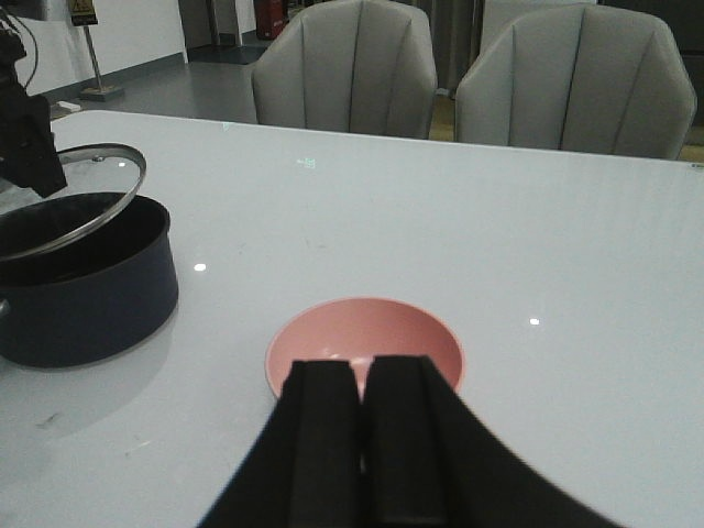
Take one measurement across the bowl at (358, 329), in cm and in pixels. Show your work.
Real size ≈ 13.1 cm
Opposite edges: (268, 348), (459, 343)
Size in pixels = √((459 − 268)² + (348 − 343)²) = 191 px
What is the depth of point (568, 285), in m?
0.538
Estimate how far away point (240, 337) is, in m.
0.475
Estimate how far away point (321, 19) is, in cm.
138.6
